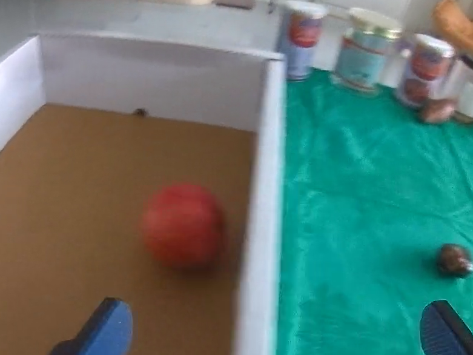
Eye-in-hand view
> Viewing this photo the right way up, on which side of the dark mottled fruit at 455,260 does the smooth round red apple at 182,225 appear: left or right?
Left.
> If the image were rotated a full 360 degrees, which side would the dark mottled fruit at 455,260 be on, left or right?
Right.
